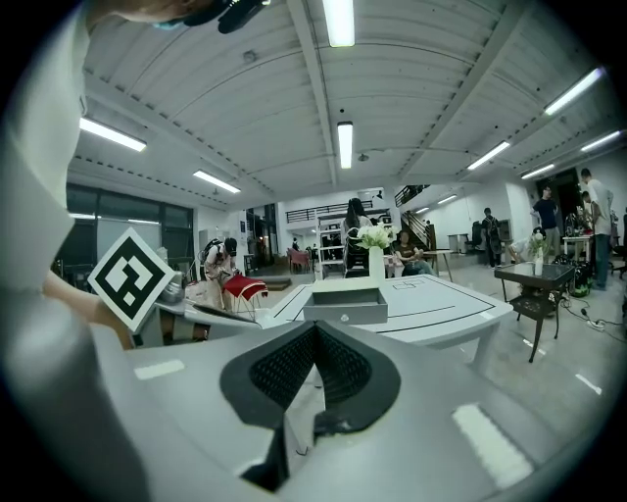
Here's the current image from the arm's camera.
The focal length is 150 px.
- distance to the surface at x=183, y=247 minus distance to the surface at x=253, y=152: 3.7 feet
- real distance the surface at x=335, y=185 to the surface at x=258, y=182: 6.8 feet
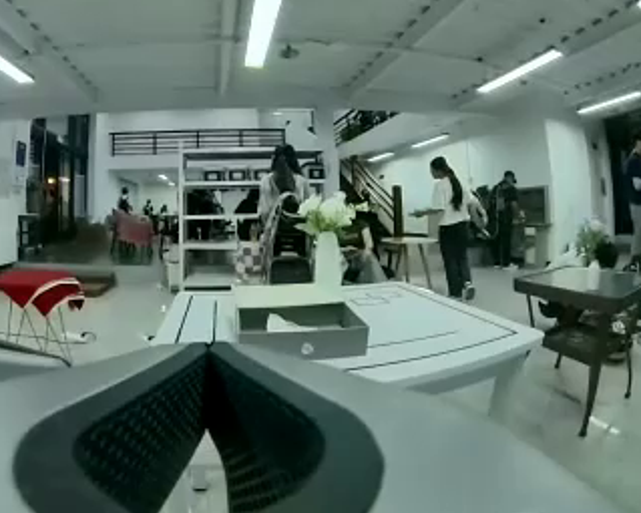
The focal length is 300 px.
- distance to the surface at x=203, y=129 minus distance to the surface at x=131, y=377: 11.8 feet
- real distance the surface at x=163, y=451 to the surface at x=282, y=37: 11.5 feet
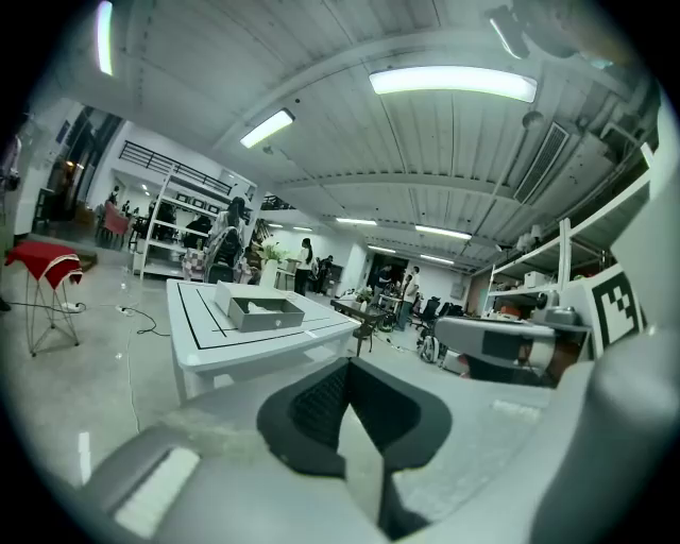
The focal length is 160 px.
- real distance the surface at x=307, y=180 to the surface at x=257, y=181: 4.3 feet
